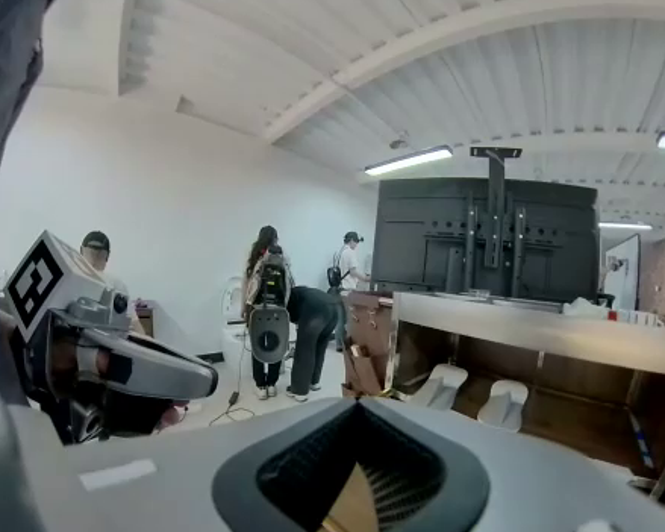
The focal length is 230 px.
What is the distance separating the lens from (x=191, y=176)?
2.628 metres

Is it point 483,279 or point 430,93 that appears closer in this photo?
point 483,279

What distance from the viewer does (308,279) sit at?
3.572 metres

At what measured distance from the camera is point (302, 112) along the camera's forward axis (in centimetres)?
242.0

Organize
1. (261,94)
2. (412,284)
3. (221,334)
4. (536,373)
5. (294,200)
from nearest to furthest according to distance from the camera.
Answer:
1. (536,373)
2. (412,284)
3. (261,94)
4. (221,334)
5. (294,200)

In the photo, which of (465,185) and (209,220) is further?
(209,220)

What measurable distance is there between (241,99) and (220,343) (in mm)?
3010

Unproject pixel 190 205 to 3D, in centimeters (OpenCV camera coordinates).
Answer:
(-177.3, -76.0, 263.1)

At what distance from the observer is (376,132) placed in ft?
9.572

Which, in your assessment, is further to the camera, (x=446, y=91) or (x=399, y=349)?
(x=446, y=91)

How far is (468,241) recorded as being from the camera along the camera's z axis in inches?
37.50

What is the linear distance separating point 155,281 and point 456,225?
3.034m

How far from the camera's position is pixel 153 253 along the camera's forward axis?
2.379 m

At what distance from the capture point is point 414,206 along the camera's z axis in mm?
1233

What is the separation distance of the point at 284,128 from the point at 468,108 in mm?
2267

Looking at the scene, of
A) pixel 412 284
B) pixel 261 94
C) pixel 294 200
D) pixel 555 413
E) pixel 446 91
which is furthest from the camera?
pixel 294 200

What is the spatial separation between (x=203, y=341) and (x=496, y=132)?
4.710 metres

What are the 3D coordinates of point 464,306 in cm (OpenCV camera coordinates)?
(31.2, 9.6, 48.4)

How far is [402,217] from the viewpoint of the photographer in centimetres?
126.5

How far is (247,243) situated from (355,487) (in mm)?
3036

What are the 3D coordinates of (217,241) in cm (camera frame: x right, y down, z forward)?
(-147.7, -31.9, 282.6)

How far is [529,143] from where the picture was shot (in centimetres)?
226.5

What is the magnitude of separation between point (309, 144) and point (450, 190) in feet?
9.240
